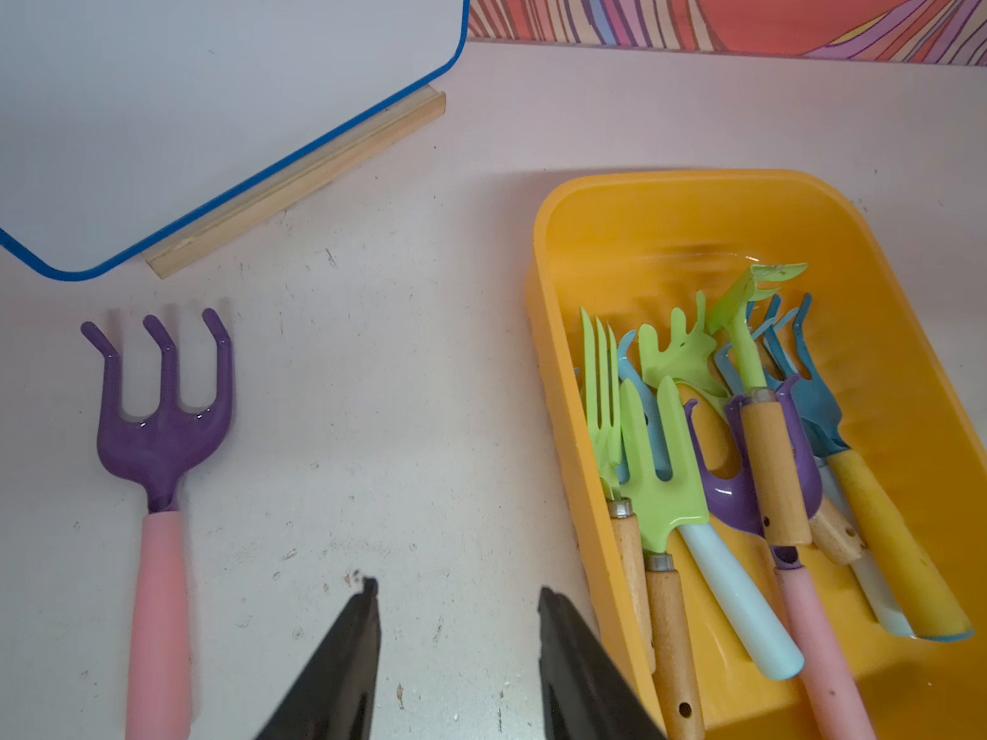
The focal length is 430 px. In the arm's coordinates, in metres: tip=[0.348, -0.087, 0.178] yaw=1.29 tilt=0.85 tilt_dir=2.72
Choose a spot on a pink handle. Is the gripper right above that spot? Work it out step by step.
Pink handle: pixel (157, 689)
Where the gripper would land: (410, 580)
Error right in the image ~ -0.117 m
Error up in the image ~ -0.041 m
Image right, in the arm's axes = (cos(yaw), sin(yaw)) = (cos(1.29), sin(1.29)) = (0.277, 0.961)
Image up, in the arm's axes = (-sin(yaw), cos(yaw)) = (-0.961, 0.277)
Move = error right * image right + error up * image up = -0.117 * (0.277, 0.961) + (-0.041) * (-0.961, 0.277) = (0.007, -0.124) m
Target = tip + move = (0.348, -0.087) + (0.007, -0.124) = (0.355, -0.211) m
Distance to move = sqrt(0.007**2 + (-0.124)**2) = 0.124 m
Lined up (within 0.02 m)? 0.124 >= 0.02, so no
